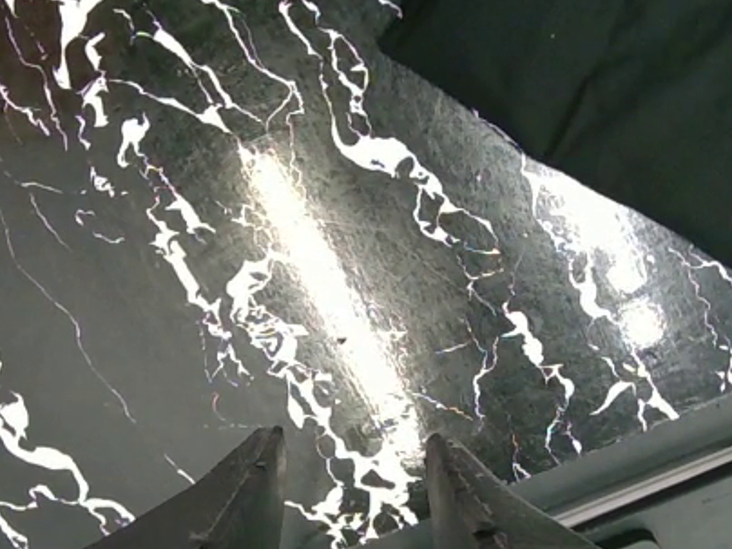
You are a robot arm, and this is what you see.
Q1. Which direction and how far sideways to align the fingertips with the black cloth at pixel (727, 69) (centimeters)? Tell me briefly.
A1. Estimate: 14.7 centimeters to the right.

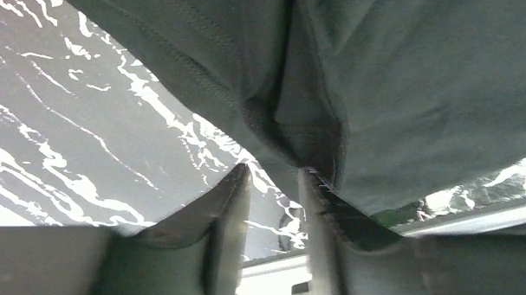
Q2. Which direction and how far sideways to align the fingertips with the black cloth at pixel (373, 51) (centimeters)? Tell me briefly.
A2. Estimate: 4.4 centimeters to the right.

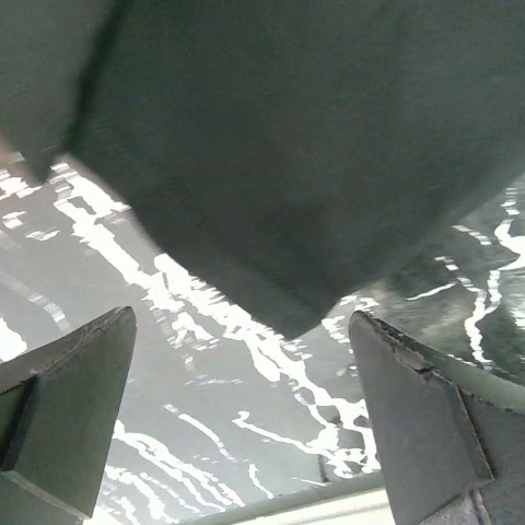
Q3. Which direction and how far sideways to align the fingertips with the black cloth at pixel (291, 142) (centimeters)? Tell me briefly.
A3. Estimate: 1.6 centimeters to the right.

